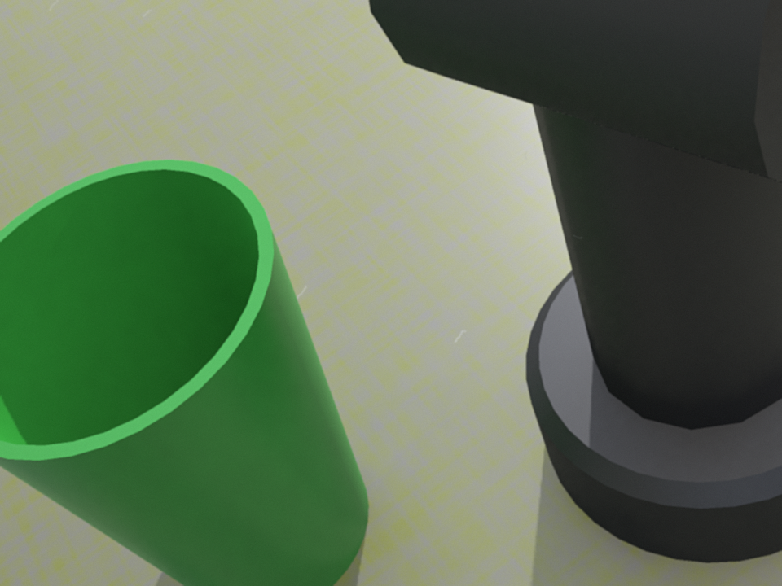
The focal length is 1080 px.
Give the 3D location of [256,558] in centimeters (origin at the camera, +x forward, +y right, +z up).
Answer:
(24.4, -3.0, -6.0)

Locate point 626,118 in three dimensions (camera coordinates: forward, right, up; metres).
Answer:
(0.157, 0.034, 0.025)

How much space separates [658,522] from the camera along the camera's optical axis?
0.238 metres

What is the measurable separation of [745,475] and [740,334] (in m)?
0.035

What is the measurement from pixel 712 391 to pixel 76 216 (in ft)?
0.471

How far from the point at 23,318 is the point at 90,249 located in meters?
0.022

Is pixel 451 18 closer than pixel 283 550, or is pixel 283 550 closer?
pixel 451 18

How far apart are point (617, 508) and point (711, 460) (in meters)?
0.026

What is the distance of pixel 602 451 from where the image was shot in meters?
0.238

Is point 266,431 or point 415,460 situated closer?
point 266,431

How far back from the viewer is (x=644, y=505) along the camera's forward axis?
0.234 metres

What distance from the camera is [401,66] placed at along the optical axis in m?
0.398

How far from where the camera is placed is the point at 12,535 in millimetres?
313

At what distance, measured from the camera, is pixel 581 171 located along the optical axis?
18.5 centimetres

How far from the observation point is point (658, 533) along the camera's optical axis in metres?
0.242

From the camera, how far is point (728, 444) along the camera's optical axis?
23.0cm

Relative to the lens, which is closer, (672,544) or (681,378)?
(681,378)
